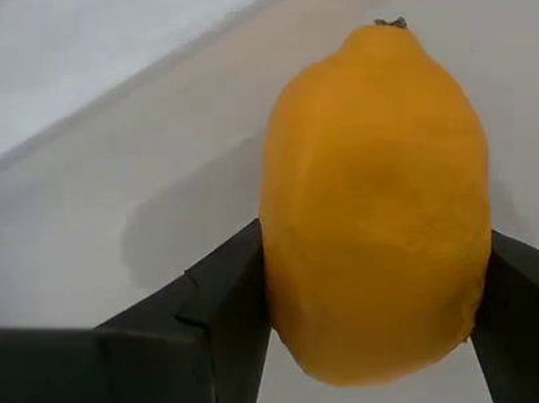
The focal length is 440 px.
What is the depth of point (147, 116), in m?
0.128
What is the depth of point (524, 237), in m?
0.127
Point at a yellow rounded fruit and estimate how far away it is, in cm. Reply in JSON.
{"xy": [375, 200], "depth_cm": 7.3}
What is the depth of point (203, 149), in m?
0.128
